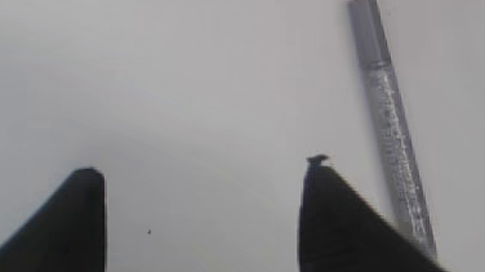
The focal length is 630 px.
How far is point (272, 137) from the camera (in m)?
0.284
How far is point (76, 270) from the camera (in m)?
0.094
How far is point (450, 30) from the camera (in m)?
0.307
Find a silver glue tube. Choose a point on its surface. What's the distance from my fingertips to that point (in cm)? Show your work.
Where the fingertips would meet: at (204, 213), depth ≈ 12.0 cm
Silver glue tube: at (394, 126), depth ≈ 28.9 cm
Forward = object depth - fingertip depth = 28.9 - 12.0 = 16.9 cm
Right of the fingertips ≈ 8.9 cm
Down from the fingertips ≈ 0.5 cm
Distance = √(forward² + right² + down²) = √(16.9² + 8.9² + 0.5²) = 19.1 cm
